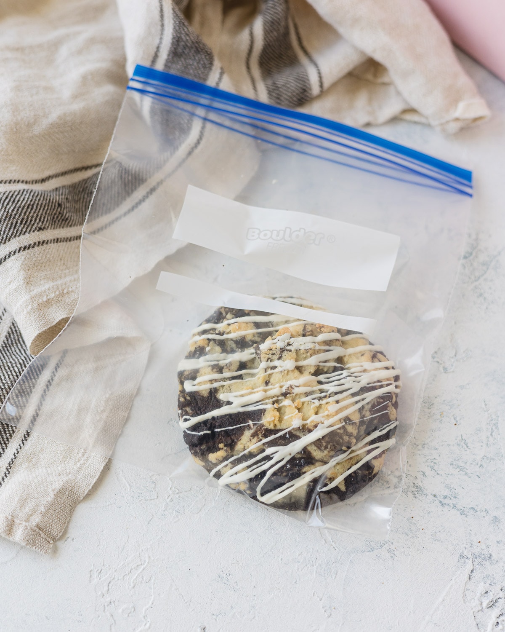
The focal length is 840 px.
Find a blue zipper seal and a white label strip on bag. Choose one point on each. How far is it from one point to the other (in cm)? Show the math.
Blue zipper seal: pixel (306, 121), depth ~ 41.1 cm
White label strip on bag: pixel (289, 242), depth ~ 38.8 cm
Gap across the image ~ 6.2 cm
Depth gap = 41.1 - 38.8 = 2.3 cm
Distance = sqrt(gap across the image**2 + depth gap**2) = sqrt(6.2**2 + 2.3**2) = 6.6 cm
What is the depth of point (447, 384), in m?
0.39
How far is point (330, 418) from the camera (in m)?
0.35
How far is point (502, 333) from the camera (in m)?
0.40
